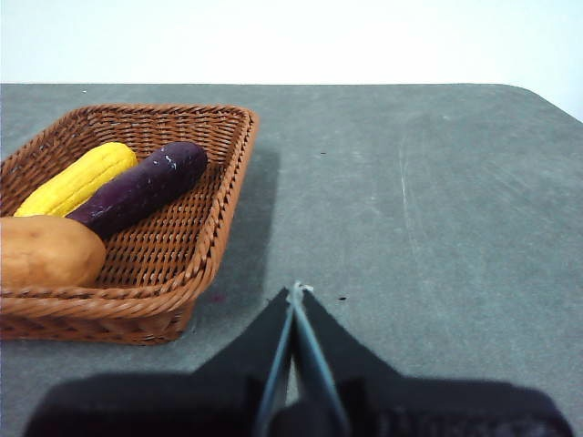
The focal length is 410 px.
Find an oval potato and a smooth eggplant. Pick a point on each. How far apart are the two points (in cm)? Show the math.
Oval potato: pixel (47, 252), depth: about 23.0 cm
Smooth eggplant: pixel (138, 188), depth: about 32.5 cm
Offset in the image plane: about 4.4 cm
Depth offset = 32.5 - 23.0 = 9.5 cm
Distance = sqrt(offset in the image plane^2 + depth offset^2) = sqrt(4.4^2 + 9.5^2) = 10.5 cm
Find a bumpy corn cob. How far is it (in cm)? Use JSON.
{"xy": [76, 177], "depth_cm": 32.6}
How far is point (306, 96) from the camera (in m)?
0.67
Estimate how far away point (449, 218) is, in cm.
37.6
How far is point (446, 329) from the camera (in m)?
0.27
